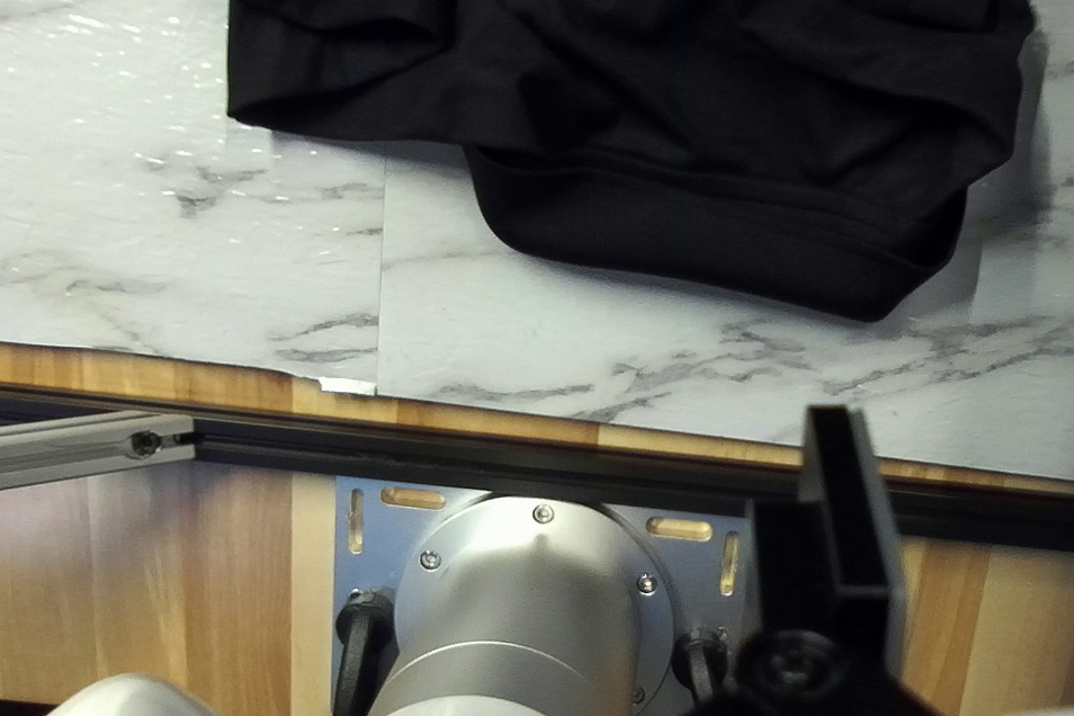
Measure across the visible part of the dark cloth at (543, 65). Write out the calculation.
Real span ≈ 29.3 cm
Endpoints: (230, 65), (1017, 65)
Apparent span = 1017 - 230 = 787 px
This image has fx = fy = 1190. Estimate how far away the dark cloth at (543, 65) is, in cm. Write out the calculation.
Distance = focal length * real span / apparent span = 1190 * 29.3 / 787 = 44.3 cm
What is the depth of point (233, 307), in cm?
50.0
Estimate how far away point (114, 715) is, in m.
0.259
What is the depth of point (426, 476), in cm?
51.5
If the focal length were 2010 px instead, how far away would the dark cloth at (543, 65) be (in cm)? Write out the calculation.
Distance = focal length * real span / apparent span = 2010 * 29.3 / 787 = 74.8 cm
